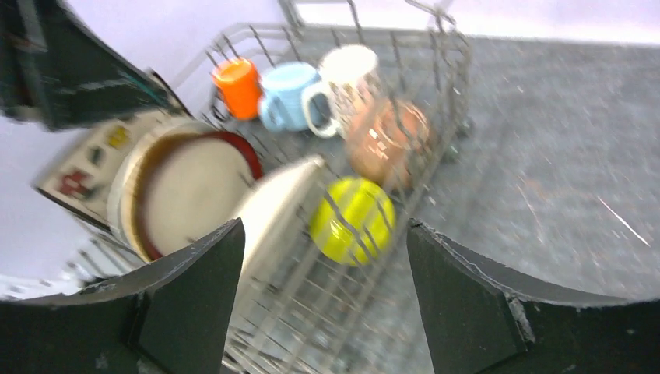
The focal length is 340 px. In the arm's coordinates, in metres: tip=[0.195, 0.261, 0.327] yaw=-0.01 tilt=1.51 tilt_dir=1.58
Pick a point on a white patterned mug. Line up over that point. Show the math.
White patterned mug: pixel (349, 85)
Where the gripper would land: (419, 350)
Offset right in the image ≈ -0.027 m
Offset up in the image ≈ 0.314 m
Image right, in the arm's axes = (cos(yaw), sin(yaw)) = (cos(-0.01), sin(-0.01)) = (1.000, -0.010)
Image up, in the arm's axes = (-sin(yaw), cos(yaw)) = (0.010, 1.000)
Move = offset right × image right + offset up × image up = -0.027 × (1.000, -0.010) + 0.314 × (0.010, 1.000) = (-0.024, 0.314) m
New position = tip + move = (0.195, 0.261) + (-0.024, 0.314) = (0.171, 0.575) m
Length of the move = √((-0.024)² + 0.314²) = 0.315 m
Lined up before the move (within 0.02 m)? 0.315 ≥ 0.02, so no
